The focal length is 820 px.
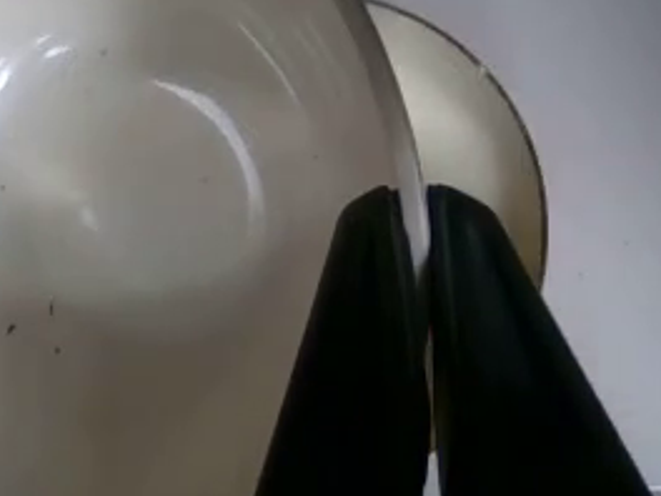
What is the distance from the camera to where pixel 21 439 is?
7.29 inches

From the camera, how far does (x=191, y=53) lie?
0.178 m

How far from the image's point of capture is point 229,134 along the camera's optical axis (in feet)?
0.600

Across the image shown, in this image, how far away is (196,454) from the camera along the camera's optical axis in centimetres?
17.7

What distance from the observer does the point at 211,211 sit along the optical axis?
7.34 inches

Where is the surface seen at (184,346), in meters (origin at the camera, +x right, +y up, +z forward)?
(-0.033, -0.023, 0.189)

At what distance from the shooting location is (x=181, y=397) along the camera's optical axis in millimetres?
185

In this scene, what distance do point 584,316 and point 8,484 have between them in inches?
5.88

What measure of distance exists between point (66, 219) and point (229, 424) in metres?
0.062

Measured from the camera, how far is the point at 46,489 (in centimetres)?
17.9

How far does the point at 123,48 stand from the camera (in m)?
0.183

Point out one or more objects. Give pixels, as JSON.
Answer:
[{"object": "small dish", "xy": [471, 136]}]

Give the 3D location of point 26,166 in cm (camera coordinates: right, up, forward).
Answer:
(-7.1, 1.9, 19.2)

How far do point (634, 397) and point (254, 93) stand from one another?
0.126 meters

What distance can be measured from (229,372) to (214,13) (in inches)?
3.02
